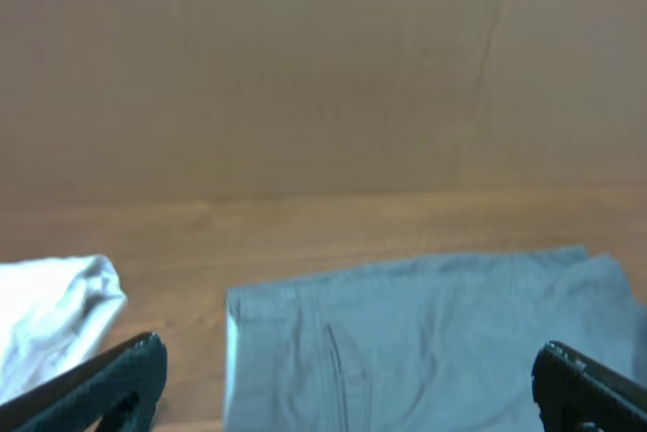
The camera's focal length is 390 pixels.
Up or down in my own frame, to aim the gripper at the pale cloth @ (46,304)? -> In the gripper's own frame, pointing straight at the pale cloth @ (46,304) requires the gripper to move down.
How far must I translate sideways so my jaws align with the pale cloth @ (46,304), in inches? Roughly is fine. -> Roughly 12 in to the left for the pale cloth @ (46,304).
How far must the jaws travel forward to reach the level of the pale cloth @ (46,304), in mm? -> About 224 mm, forward only.
